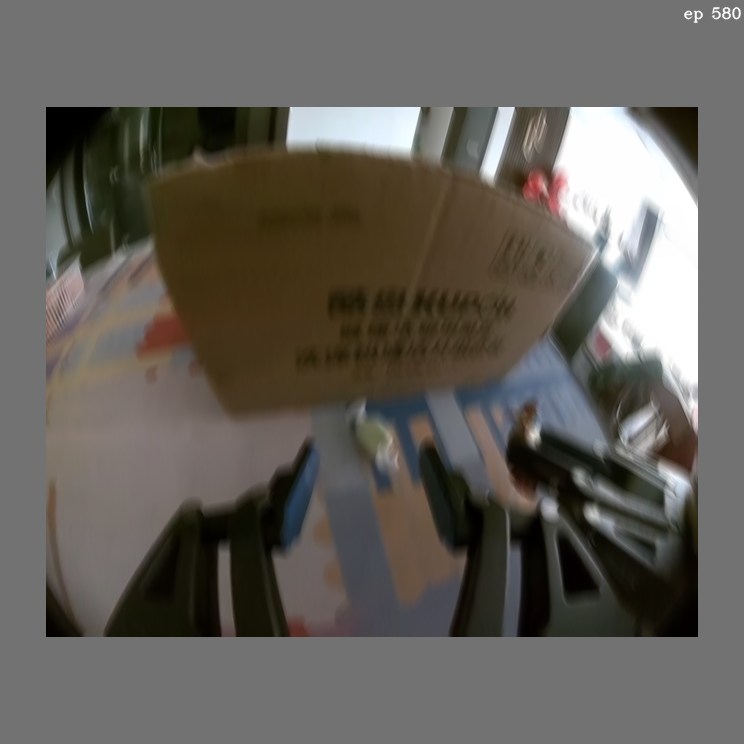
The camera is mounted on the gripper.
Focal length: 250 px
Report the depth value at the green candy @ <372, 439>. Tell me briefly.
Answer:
It's about 15.2 cm away.
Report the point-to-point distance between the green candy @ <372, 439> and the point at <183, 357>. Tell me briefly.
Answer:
I get 17.7 cm.
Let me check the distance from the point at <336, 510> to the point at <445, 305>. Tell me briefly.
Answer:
My estimate is 12.6 cm.
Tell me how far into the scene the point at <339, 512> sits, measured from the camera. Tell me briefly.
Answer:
Roughly 13.3 cm from the viewpoint.
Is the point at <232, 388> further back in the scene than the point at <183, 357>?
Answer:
nope
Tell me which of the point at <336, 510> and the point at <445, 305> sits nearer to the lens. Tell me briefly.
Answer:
The point at <445, 305>, I think.
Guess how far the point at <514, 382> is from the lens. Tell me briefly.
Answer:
Around 21.5 cm.
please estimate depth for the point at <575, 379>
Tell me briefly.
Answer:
Depth: 23.8 cm.
